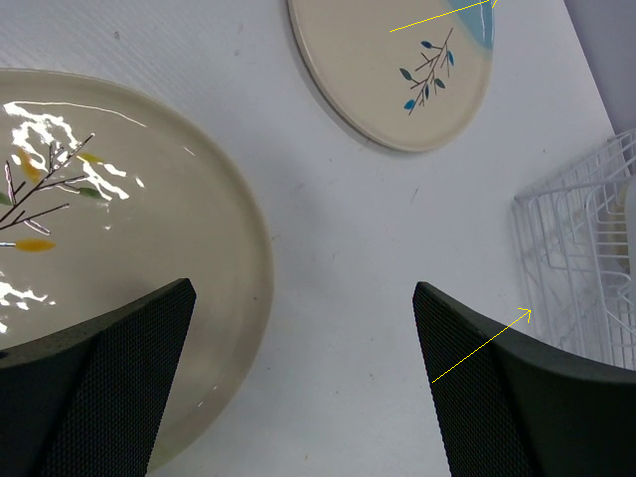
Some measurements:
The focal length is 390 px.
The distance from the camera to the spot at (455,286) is 353 mm.
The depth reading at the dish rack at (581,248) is 477 mm.
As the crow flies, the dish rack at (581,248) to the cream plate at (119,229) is 513 mm.
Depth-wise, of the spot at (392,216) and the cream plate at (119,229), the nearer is the cream plate at (119,229).
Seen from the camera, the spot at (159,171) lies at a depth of 207 mm.
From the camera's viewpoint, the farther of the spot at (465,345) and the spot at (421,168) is the spot at (421,168).
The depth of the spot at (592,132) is 473 mm.
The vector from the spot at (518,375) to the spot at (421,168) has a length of 265 mm.
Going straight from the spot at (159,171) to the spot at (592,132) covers 510 mm.
